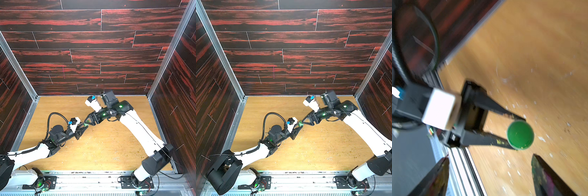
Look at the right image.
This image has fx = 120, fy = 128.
Question: Straight-line distance, gripper fingertips to the lid at pixel column 520, row 134? Use mm. Number only.
Answer: 60

